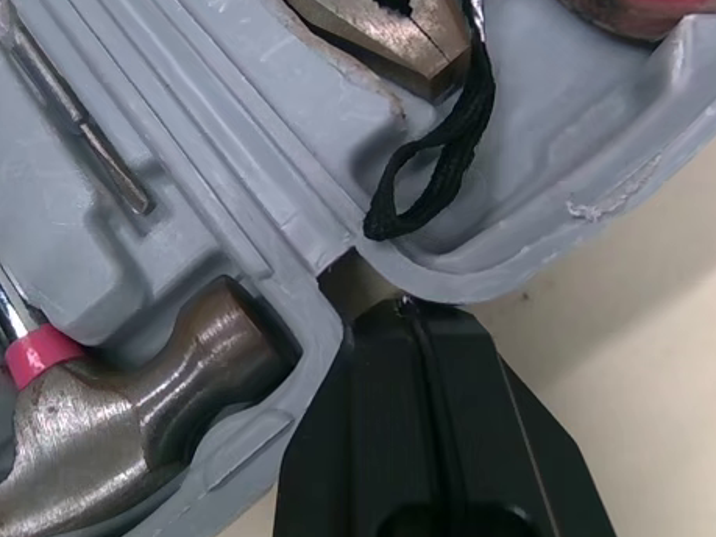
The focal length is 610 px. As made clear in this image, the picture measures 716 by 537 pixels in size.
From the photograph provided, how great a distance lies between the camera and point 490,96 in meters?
0.100

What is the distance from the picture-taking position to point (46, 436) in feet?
0.326

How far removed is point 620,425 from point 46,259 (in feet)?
0.337

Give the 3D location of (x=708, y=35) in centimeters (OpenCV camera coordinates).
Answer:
(5.1, -3.4, 8.9)

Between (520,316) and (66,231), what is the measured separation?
8.1cm

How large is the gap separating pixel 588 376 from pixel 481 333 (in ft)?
0.092

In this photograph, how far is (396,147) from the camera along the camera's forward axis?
0.100 meters

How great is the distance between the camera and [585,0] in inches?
3.90

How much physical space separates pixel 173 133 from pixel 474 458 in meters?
0.076

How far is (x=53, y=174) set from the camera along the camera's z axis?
110 mm

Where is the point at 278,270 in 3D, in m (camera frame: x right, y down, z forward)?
(-0.013, 0.000, 0.099)

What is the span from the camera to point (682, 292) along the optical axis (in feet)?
0.329

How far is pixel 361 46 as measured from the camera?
103 millimetres

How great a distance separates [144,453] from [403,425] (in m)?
0.050

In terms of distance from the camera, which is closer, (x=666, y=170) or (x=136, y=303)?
(x=666, y=170)

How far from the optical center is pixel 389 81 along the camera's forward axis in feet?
0.348

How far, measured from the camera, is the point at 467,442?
6.4cm

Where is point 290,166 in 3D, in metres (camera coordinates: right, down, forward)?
(-0.011, -0.017, 0.102)

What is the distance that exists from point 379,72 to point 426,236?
0.030 metres

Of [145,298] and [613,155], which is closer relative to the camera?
[613,155]
